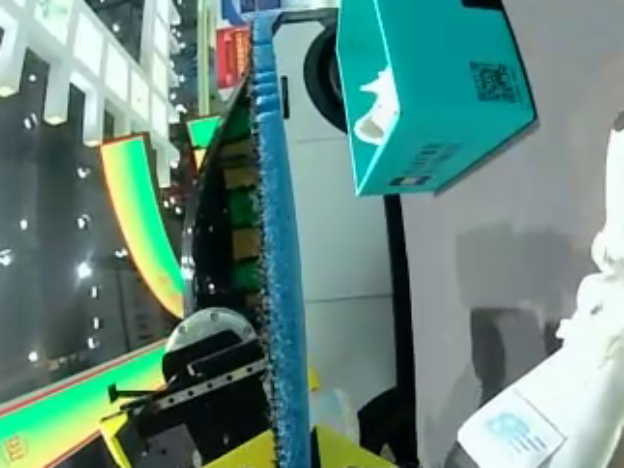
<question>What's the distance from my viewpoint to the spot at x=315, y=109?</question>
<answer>The depth is 272.5 centimetres.</answer>
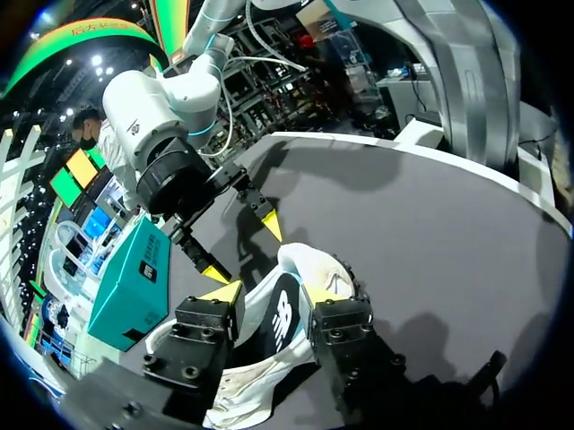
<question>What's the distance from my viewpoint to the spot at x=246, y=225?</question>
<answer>The depth is 41.9 centimetres.</answer>
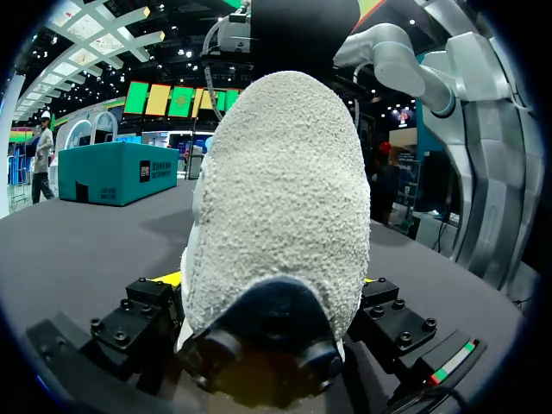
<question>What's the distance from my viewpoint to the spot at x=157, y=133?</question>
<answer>The depth is 439.9 centimetres.</answer>
